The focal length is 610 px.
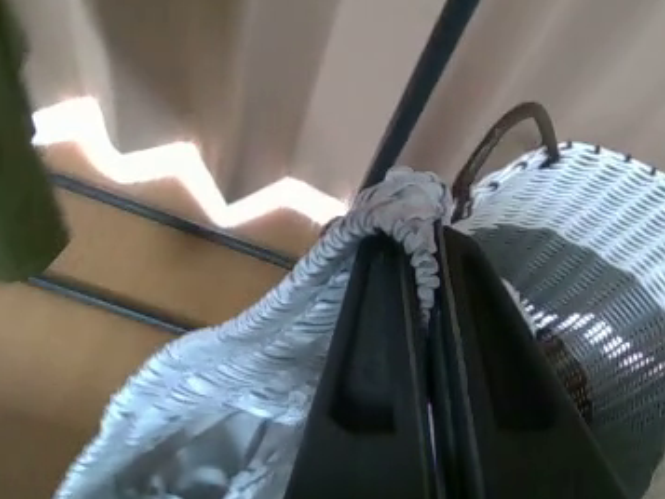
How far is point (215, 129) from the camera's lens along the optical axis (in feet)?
3.04

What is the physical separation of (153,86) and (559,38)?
533mm

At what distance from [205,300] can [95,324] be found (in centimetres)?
14.6

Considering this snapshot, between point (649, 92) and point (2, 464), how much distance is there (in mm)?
887

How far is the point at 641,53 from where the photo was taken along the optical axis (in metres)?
0.67

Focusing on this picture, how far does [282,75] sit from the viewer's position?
2.712ft

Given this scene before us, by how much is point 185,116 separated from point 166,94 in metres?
0.05

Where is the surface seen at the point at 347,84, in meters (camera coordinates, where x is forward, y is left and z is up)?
(0.808, -0.022, 0.218)

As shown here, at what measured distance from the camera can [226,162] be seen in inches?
37.82

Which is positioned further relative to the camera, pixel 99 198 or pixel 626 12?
pixel 99 198

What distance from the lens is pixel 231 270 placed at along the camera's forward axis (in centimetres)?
89.4

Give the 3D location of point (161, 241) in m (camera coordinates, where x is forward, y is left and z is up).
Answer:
(0.893, 0.243, 0.012)

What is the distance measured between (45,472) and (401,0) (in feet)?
2.28

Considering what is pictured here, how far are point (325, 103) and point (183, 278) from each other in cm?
31.8

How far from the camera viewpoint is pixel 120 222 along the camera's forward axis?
890mm

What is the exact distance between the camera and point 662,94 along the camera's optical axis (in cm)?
68.6

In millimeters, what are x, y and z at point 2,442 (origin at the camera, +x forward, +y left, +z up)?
(748, 396, -233)

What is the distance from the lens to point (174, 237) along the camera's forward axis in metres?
0.90

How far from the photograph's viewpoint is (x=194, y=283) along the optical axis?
878 millimetres

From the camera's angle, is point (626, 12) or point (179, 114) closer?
point (626, 12)
